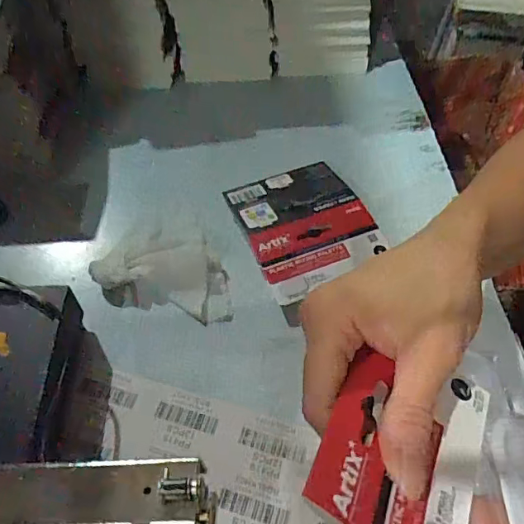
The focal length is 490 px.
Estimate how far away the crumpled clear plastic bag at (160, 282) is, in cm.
38.5
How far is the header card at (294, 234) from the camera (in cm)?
40.1
